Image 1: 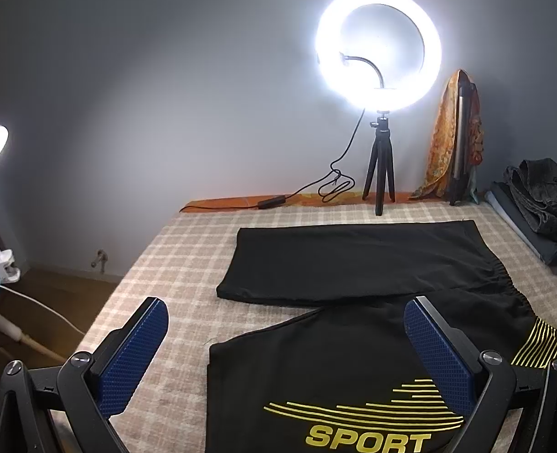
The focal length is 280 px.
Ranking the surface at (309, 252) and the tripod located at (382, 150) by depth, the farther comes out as the tripod located at (382, 150).
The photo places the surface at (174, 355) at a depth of 32.3cm.
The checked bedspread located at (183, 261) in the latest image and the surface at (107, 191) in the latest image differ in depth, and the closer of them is the checked bedspread located at (183, 261) in the latest image.
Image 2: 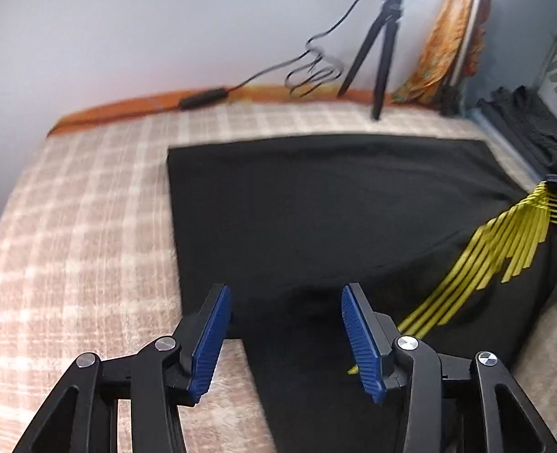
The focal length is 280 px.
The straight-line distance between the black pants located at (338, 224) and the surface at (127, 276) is 16.6cm.
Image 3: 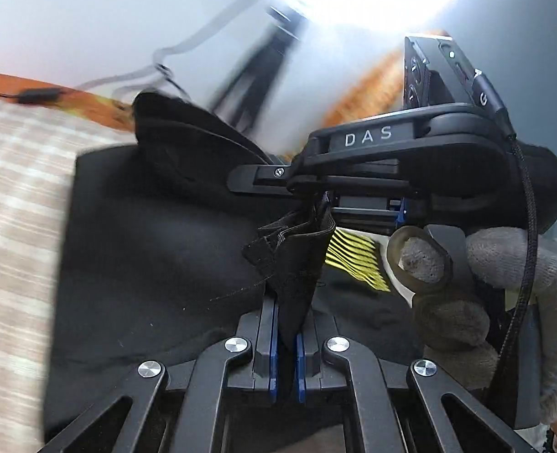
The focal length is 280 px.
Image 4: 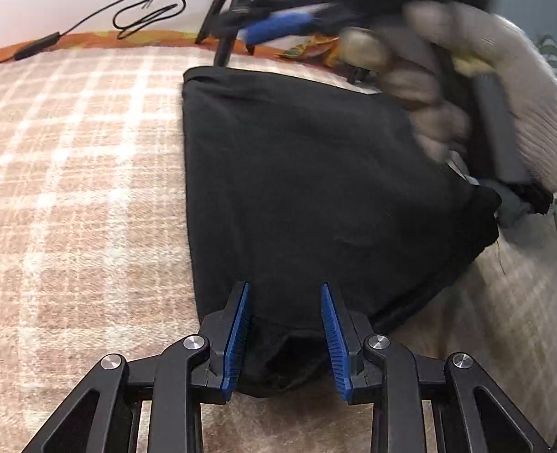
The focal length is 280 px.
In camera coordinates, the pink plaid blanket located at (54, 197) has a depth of 12.3cm.
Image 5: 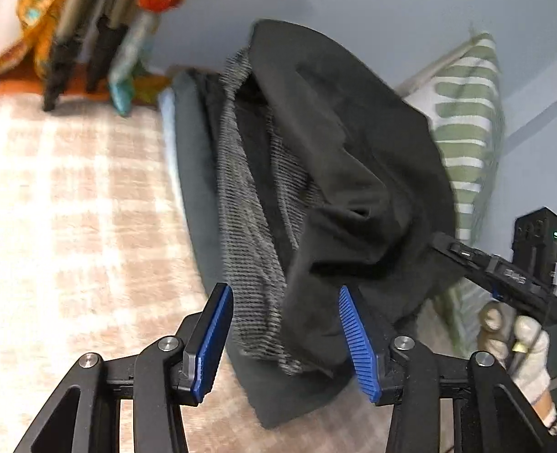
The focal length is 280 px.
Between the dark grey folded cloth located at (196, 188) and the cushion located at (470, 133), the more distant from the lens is the cushion.
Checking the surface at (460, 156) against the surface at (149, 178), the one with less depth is the surface at (149, 178).
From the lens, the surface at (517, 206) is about 91.8cm away.
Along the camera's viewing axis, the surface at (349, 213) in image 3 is 16.4cm out.
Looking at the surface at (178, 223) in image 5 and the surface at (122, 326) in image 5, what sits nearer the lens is the surface at (122, 326) in image 5.
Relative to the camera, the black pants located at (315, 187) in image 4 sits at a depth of 17.4cm.
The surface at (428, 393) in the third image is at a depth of 5.5cm.
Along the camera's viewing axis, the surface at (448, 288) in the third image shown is 9.7cm out.
